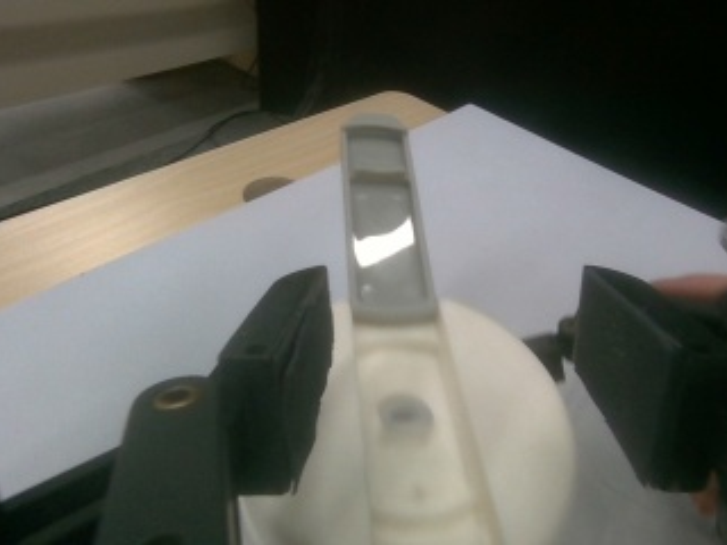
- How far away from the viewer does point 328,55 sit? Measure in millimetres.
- 1354 millimetres
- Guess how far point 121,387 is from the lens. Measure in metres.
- 0.247 metres
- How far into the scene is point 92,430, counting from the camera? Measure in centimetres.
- 23.1 centimetres
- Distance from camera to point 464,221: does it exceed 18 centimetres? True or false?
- True
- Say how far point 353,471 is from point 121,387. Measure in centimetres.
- 18.4 centimetres
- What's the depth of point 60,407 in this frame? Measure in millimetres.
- 238 millimetres
